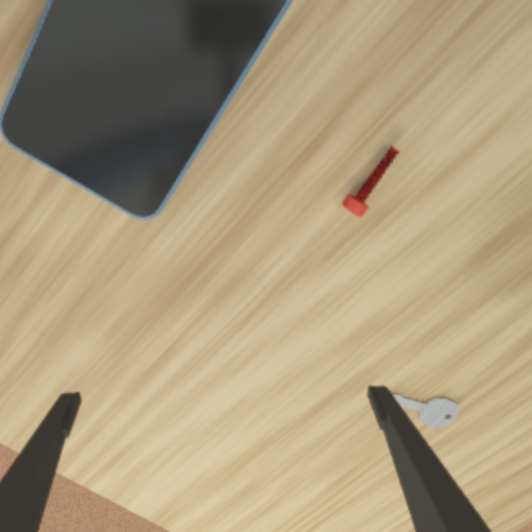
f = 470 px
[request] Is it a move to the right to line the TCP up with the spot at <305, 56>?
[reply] yes
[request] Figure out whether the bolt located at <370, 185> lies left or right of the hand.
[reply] right
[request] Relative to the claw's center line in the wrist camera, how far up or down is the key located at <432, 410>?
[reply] down: 9.5 cm
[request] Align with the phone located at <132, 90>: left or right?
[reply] left
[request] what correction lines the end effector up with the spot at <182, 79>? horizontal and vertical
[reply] left: 1.5 cm; up: 8.5 cm
